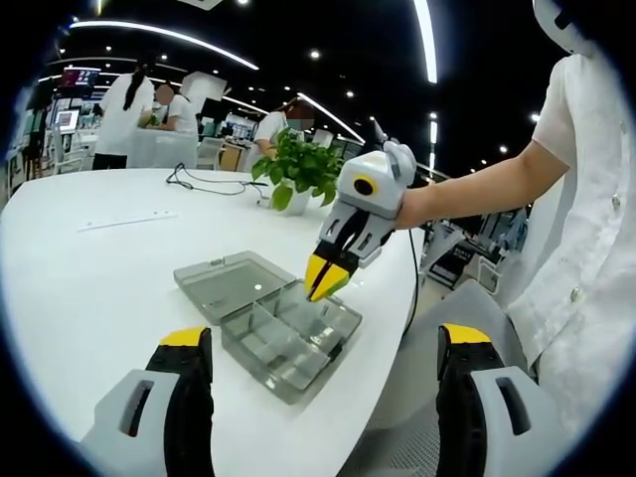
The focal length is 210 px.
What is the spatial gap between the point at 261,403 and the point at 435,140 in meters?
5.359

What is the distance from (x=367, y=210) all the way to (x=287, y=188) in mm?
482

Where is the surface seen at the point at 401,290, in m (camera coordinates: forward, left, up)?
(0.507, -0.206, -0.139)

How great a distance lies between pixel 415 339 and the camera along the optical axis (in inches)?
12.29

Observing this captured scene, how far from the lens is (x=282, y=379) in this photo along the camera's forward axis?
15.8 cm

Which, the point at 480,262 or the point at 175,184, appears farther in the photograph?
the point at 480,262

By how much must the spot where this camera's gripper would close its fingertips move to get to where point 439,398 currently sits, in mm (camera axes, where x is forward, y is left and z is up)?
(-53, -50, -15)

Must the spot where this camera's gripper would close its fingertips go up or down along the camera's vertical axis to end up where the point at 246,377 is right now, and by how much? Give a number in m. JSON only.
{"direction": "down", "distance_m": 0.095}

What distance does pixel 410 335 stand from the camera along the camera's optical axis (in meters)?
0.334

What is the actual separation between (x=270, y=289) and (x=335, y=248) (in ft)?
0.421

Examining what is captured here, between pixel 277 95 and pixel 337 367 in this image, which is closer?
pixel 337 367

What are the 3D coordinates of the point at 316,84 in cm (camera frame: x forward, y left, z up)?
(378.0, 14.2, 339.9)

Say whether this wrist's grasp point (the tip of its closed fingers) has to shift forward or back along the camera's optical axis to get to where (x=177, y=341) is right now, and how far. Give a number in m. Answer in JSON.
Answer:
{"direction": "back", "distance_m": 0.043}

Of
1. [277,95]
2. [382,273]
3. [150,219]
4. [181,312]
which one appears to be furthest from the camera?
[277,95]

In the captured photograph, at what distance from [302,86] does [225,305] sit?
5261 millimetres

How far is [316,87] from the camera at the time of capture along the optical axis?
3.907 meters

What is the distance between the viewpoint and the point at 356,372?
0.777 feet

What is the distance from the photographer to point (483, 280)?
1.859 metres

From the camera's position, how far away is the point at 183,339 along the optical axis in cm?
7.5

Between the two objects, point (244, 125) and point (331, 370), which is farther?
point (244, 125)

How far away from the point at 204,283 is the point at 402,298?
1.406ft

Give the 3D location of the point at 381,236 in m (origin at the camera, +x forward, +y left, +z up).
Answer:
(0.241, -0.068, 0.002)

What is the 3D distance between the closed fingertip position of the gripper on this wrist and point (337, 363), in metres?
0.170

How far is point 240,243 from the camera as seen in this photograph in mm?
450

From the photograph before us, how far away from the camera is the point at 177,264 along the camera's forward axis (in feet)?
0.974

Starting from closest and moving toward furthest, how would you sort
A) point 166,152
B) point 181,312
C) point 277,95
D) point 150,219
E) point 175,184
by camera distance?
point 181,312
point 150,219
point 175,184
point 166,152
point 277,95

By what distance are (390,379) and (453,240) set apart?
129.9cm
